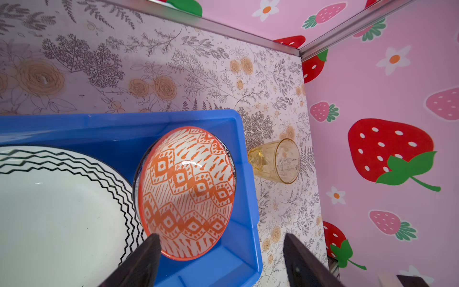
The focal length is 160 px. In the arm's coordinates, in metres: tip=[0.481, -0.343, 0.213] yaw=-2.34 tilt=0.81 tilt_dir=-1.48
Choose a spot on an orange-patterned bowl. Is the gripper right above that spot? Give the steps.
Orange-patterned bowl: pixel (185, 180)
Spot straight below the gripper: (150, 197)
Error right in the picture ≈ 0.020 m
Error up in the picture ≈ 0.029 m
Picture right, in the arm's axes = (cos(yaw), sin(yaw)) = (cos(-2.34), sin(-2.34)) = (-0.696, -0.718)
Picture up, in the arm's axes = (-sin(yaw), cos(yaw)) = (0.718, -0.696)
Move = error right × picture right + error up × picture up = 0.020 × (-0.696, -0.718) + 0.029 × (0.718, -0.696) = (0.007, -0.035) m
New position = tip + move = (0.481, -0.343) + (0.007, -0.035) = (0.488, -0.378) m
Distance to move = √(0.007² + (-0.035)²) = 0.036 m
Lined up (within 0.02 m)? 0.036 ≥ 0.02, so no
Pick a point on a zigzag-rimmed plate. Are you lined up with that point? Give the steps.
Zigzag-rimmed plate: pixel (72, 230)
Spot straight below the gripper: (150, 197)
Error right in the picture ≈ -0.087 m
Error up in the picture ≈ -0.025 m
Picture right, in the arm's axes = (cos(yaw), sin(yaw)) = (cos(-2.34), sin(-2.34)) = (-0.696, -0.718)
Picture up, in the arm's axes = (-sin(yaw), cos(yaw)) = (0.718, -0.696)
Move = error right × picture right + error up × picture up = -0.087 × (-0.696, -0.718) + (-0.025) × (0.718, -0.696) = (0.043, 0.080) m
New position = tip + move = (0.481, -0.343) + (0.043, 0.080) = (0.524, -0.263) m
Distance to move = √(0.043² + 0.080²) = 0.091 m
Lined up (within 0.02 m)? 0.091 ≥ 0.02, so no
